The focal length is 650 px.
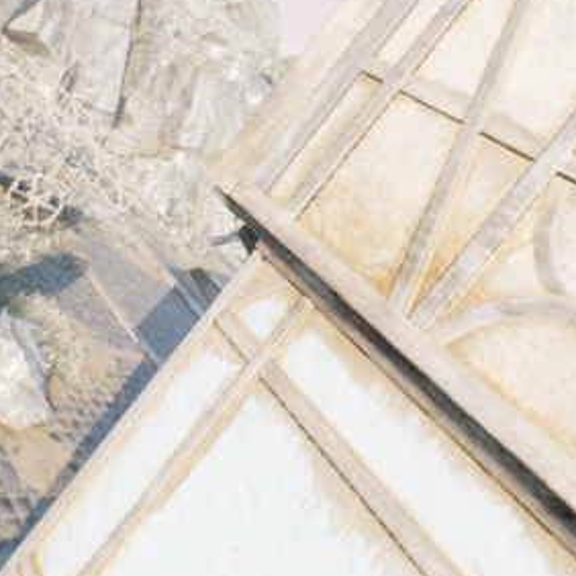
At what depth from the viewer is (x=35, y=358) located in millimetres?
8701

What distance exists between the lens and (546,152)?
9.13 feet

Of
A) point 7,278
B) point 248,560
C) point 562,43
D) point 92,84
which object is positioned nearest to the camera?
point 562,43

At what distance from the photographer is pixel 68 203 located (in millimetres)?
13885

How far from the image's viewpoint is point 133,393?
1096 cm

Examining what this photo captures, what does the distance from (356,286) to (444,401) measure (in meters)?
0.59

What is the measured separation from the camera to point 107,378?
1067cm

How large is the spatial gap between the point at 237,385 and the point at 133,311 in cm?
1113

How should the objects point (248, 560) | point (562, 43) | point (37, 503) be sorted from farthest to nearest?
point (37, 503), point (248, 560), point (562, 43)

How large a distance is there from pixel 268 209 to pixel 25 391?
568 centimetres

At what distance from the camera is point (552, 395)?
8.51 ft

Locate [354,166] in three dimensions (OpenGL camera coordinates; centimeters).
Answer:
(32, 63, -329)

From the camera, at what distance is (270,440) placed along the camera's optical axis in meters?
3.36

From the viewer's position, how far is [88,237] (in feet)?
53.3

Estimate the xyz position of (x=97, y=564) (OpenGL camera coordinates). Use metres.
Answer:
(-1.02, -1.40, -3.64)

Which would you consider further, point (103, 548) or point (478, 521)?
point (103, 548)

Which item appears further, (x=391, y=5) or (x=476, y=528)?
(x=391, y=5)

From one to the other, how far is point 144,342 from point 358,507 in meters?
10.4

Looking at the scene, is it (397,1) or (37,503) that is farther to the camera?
(37,503)

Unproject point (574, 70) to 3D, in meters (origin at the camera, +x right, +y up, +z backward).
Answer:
(1.23, 0.96, -2.85)

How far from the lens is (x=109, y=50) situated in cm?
3651

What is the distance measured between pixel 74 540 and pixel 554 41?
140 inches

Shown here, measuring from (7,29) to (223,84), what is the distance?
13.4 meters
